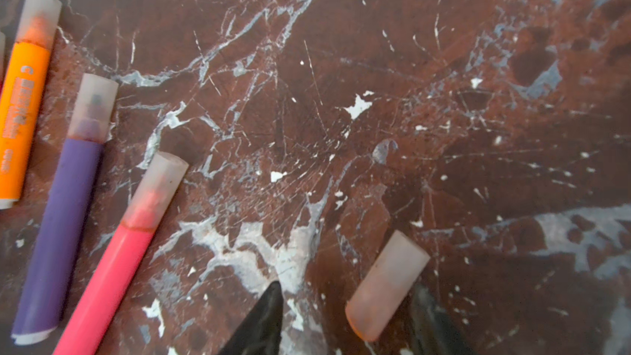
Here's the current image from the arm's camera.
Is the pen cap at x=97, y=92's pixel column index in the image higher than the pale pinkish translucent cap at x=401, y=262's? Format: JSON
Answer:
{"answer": "no"}
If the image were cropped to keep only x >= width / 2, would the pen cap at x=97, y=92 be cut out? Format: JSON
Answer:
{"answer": "yes"}
